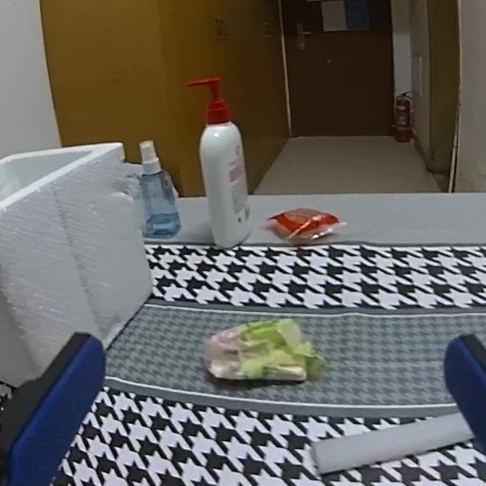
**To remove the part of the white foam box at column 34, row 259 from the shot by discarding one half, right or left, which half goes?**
left

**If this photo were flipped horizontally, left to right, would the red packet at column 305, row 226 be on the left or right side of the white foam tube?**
right

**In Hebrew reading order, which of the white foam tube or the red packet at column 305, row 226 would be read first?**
the white foam tube

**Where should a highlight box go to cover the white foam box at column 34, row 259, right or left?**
left

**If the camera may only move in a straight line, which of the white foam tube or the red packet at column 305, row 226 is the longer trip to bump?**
the red packet

